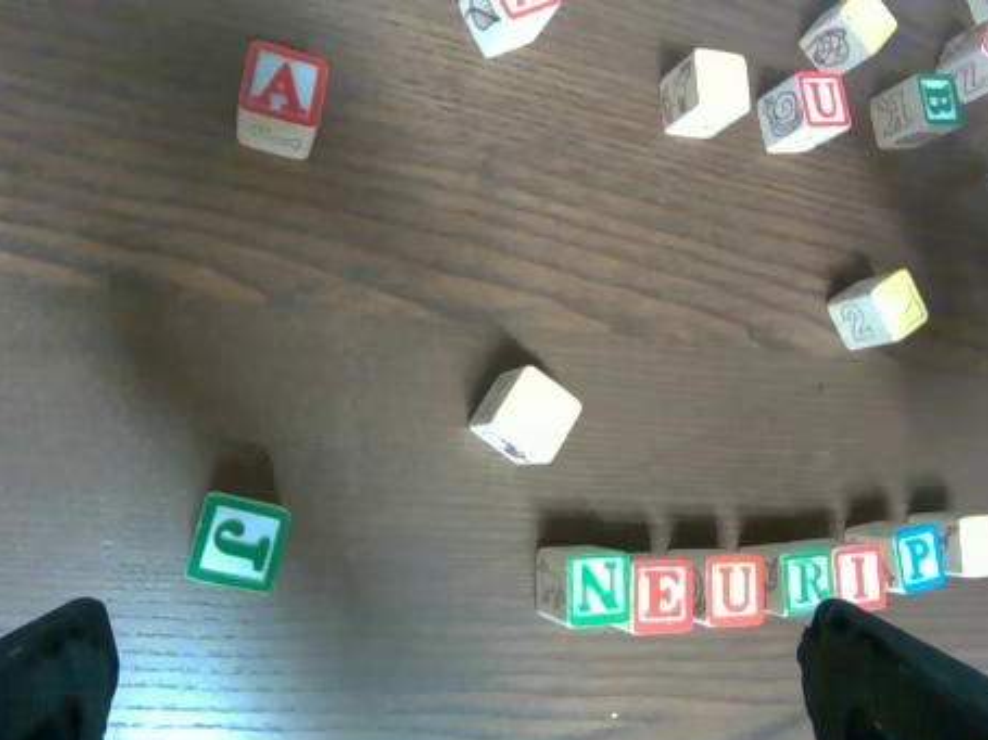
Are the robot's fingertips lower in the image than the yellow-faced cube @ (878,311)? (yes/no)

yes

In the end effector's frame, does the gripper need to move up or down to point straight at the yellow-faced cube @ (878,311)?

down

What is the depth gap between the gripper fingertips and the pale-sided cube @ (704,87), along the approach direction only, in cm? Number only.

29.3

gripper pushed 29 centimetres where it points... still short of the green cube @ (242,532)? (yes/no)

no

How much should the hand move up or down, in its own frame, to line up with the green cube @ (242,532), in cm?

8.2 down

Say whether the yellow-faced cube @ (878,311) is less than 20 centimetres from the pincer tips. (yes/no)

no

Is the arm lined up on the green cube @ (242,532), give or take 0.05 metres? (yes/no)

no

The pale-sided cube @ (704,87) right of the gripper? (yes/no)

yes

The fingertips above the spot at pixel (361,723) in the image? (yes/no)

yes

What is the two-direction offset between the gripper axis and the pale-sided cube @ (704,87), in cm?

12.0 to the right, 5.5 up

